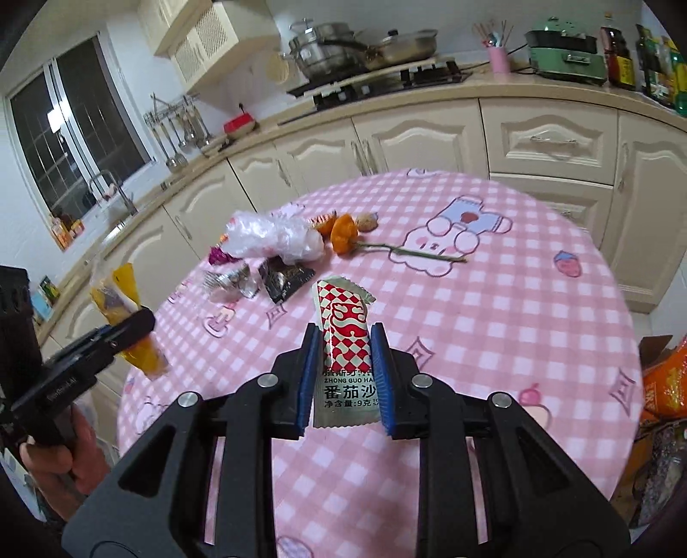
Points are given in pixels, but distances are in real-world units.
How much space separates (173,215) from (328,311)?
124.9cm

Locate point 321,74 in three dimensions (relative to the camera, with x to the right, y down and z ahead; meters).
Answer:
(-0.102, -0.808, 0.910)

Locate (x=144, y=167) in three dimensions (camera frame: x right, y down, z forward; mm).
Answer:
(-1366, -660, 1325)

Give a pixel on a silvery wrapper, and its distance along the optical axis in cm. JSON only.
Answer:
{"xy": [234, 279], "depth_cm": 28.4}

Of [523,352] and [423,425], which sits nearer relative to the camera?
[423,425]

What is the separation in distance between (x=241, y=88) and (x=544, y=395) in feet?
6.953

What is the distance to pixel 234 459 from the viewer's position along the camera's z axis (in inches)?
1.79

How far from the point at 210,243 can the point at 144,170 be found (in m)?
0.838

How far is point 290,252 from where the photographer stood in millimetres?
260

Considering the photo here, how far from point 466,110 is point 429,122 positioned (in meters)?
0.118

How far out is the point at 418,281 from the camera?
0.219m

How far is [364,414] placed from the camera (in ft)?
0.309

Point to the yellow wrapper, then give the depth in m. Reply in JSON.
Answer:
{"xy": [122, 300], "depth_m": 0.134}

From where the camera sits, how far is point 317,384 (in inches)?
3.86

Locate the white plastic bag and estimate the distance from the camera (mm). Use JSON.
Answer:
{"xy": [275, 236], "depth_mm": 255}

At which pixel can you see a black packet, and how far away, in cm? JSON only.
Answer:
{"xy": [285, 277], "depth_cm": 26.8}

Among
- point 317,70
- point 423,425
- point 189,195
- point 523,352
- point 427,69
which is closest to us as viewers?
point 423,425

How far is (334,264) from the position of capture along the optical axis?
0.911 feet

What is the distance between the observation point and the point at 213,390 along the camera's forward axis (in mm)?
199

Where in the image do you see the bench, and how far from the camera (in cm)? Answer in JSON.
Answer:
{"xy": [515, 322], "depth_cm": 15.5}

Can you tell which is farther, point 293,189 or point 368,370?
point 293,189

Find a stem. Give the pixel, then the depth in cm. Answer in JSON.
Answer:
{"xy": [415, 253], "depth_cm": 24.6}

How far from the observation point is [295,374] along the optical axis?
81 millimetres
